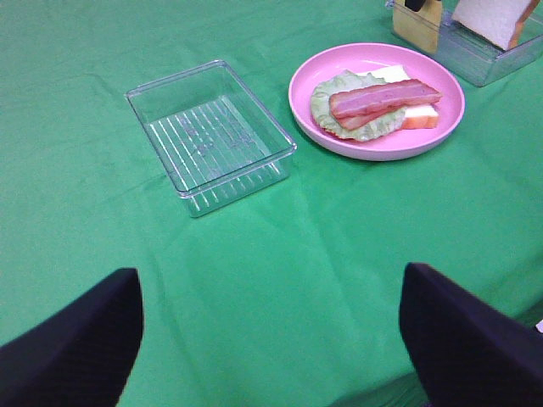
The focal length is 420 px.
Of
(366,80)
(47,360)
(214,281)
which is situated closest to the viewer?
(47,360)

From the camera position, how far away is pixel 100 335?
0.306 ft

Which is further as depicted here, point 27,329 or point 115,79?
point 115,79

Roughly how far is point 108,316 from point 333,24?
0.670 metres

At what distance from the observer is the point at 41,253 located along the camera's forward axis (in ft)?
1.373

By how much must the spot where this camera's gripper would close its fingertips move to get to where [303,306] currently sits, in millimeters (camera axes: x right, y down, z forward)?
(29, 76, 250)

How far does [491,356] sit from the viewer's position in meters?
0.078

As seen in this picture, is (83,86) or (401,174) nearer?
(401,174)

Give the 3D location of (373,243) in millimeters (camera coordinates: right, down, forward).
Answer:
(102, 58, 411)

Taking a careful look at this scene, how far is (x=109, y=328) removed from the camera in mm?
98

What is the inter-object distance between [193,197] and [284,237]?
10.0cm

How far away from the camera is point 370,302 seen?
37.2 centimetres

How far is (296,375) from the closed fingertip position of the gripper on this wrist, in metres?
0.246

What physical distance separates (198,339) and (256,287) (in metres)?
0.068

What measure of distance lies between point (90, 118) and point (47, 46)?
21.6 cm

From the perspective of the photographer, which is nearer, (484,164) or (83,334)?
(83,334)

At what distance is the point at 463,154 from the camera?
0.483 metres

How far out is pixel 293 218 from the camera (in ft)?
1.423

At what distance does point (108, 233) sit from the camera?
43.0cm

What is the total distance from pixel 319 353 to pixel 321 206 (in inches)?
5.95

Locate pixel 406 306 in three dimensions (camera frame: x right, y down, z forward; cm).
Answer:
(3.8, 3.4, 11.6)

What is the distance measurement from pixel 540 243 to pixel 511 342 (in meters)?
0.395

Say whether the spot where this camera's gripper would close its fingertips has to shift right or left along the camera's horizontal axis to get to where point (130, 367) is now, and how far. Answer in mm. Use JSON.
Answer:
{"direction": "left", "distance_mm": 37}

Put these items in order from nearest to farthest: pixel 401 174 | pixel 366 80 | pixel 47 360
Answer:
1. pixel 47 360
2. pixel 401 174
3. pixel 366 80

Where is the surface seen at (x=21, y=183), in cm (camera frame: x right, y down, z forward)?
(-28.3, -0.2, 48.1)

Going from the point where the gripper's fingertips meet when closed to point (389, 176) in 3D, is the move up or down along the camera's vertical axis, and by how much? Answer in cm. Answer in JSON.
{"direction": "up", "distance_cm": 4.1}

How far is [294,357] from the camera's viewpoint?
1.127 ft
